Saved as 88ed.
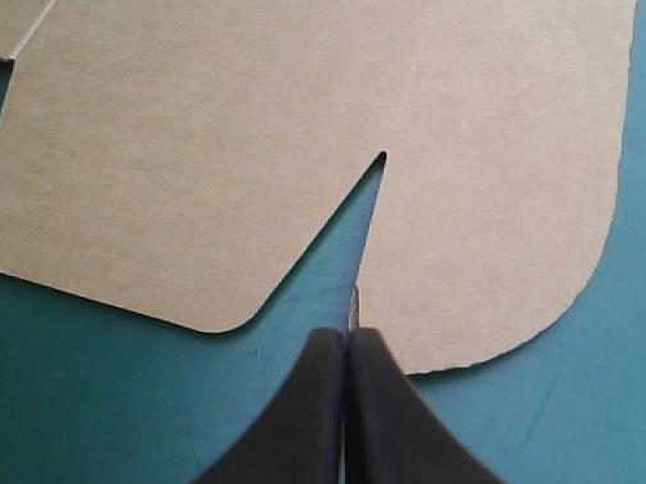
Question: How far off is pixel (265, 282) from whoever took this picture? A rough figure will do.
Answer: 10 inches

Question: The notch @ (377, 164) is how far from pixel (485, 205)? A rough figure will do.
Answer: 2 inches

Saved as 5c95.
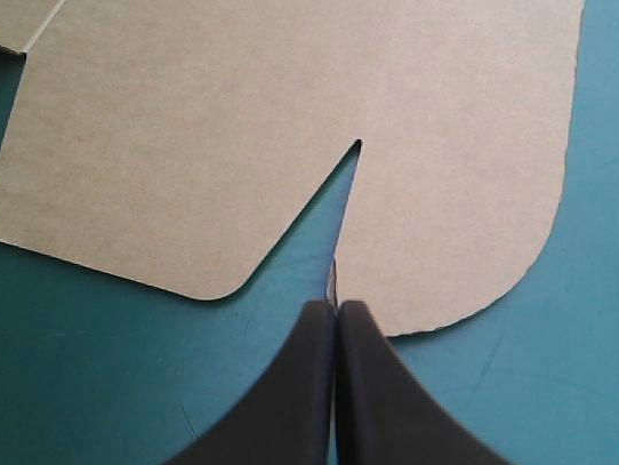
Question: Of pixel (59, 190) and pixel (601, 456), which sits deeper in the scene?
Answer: pixel (59, 190)

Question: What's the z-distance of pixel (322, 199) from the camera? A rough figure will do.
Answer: 10 inches

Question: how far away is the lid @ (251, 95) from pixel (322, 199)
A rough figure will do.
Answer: 3 inches

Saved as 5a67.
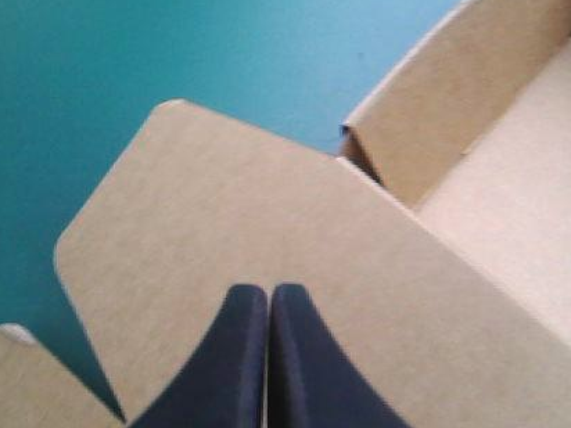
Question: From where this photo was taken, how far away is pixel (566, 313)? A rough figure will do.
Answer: 16 inches

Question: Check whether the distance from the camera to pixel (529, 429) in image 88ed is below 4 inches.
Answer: no

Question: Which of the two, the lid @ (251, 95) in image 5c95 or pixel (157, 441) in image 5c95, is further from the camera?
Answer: the lid @ (251, 95) in image 5c95

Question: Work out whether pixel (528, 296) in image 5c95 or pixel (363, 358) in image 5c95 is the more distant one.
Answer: pixel (528, 296) in image 5c95

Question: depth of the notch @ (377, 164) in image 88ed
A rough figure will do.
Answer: 11 inches

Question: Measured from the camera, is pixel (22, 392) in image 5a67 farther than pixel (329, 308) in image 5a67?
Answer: yes

